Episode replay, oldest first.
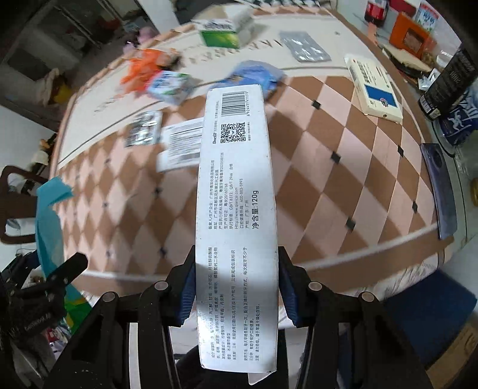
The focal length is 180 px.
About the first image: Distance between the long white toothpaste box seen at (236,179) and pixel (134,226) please Approx. 19.9 cm.
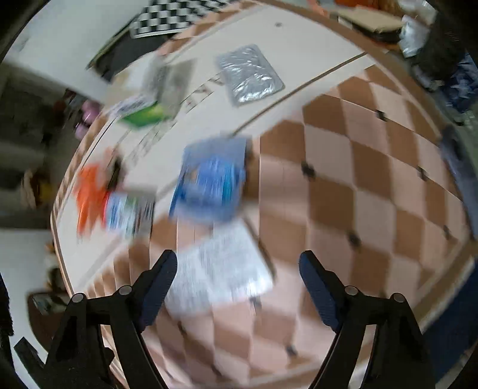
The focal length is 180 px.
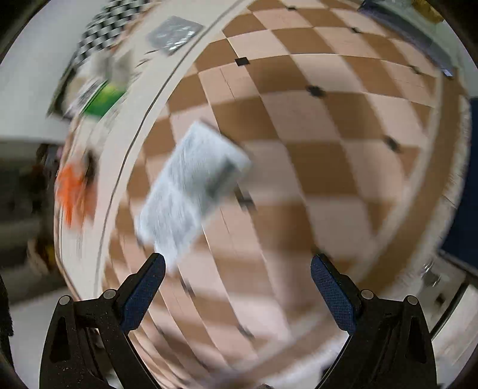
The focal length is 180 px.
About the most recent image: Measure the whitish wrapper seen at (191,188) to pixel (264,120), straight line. Approx. 8.7 cm.
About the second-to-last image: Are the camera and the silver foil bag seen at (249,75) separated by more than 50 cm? No.
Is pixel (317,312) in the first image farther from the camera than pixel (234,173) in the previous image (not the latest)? No.
